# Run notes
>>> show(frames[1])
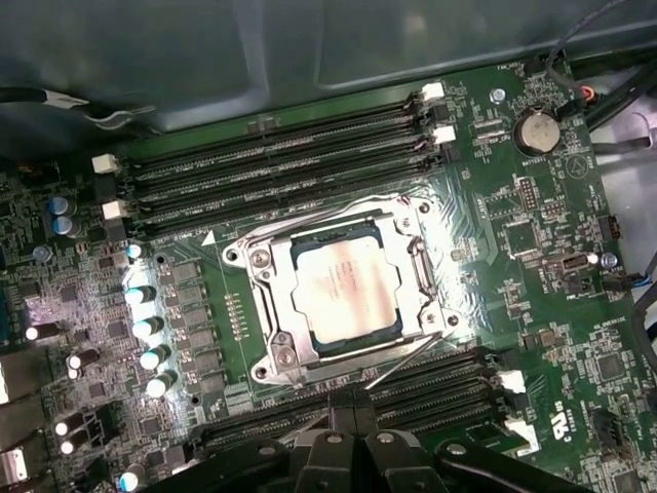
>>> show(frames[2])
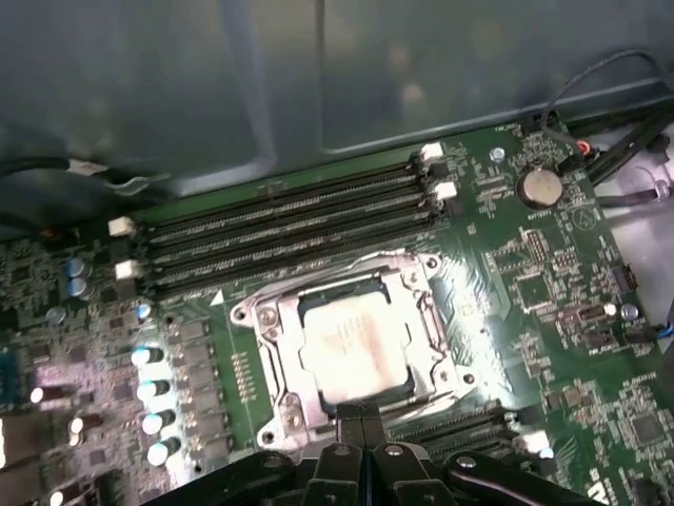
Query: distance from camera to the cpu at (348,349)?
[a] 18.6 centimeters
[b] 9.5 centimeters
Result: a
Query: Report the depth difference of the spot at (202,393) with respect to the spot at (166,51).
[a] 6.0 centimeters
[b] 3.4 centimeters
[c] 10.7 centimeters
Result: a
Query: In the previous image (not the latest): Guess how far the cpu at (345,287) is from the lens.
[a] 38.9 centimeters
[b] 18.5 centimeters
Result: b
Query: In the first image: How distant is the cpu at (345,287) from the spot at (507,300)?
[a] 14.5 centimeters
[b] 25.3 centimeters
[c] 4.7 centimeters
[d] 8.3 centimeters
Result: d
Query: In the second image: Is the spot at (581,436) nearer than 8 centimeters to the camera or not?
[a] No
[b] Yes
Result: a
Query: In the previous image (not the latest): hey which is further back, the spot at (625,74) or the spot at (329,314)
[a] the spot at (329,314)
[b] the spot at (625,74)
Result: b
